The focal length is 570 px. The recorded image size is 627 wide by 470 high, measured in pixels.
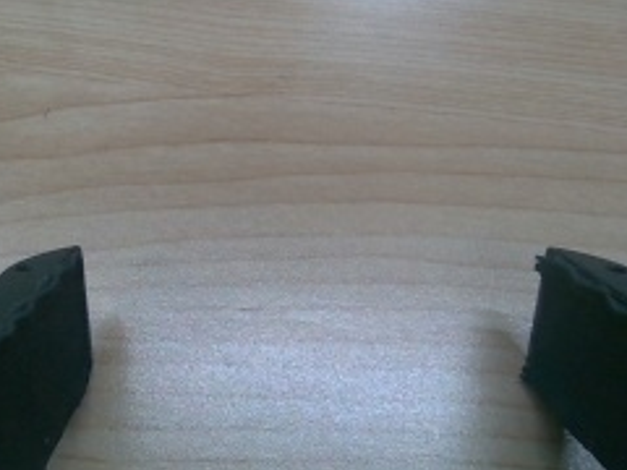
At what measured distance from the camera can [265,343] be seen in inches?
4.15

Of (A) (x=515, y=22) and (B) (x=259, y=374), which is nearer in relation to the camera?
(B) (x=259, y=374)

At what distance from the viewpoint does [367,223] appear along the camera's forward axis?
0.12m

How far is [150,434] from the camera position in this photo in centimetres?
9.5

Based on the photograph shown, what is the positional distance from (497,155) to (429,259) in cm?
3.3

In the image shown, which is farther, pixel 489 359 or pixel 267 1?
pixel 267 1

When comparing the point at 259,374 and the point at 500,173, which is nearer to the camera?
the point at 259,374

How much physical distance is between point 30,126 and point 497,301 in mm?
109

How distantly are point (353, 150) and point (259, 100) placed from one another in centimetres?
2.6

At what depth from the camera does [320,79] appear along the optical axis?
140 millimetres

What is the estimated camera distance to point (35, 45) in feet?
0.46

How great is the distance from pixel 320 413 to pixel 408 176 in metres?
0.06

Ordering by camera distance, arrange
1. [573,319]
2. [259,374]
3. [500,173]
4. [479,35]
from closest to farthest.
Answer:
[573,319]
[259,374]
[500,173]
[479,35]

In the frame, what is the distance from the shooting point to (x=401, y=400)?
0.336 ft

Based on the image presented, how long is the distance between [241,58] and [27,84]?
53 millimetres

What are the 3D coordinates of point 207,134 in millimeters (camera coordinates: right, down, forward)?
(-24, -23, 129)

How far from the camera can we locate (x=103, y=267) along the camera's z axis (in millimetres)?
110

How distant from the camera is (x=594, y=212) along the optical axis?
0.13 m

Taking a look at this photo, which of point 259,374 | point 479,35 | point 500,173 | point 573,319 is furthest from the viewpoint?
point 479,35

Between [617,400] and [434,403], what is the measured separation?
0.111 feet

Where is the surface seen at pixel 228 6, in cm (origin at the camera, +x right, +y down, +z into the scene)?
(-2.3, -6.1, 15.1)

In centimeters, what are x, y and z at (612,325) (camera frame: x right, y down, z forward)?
(3.8, 1.2, 7.5)

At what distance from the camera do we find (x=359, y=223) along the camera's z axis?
12.1 centimetres
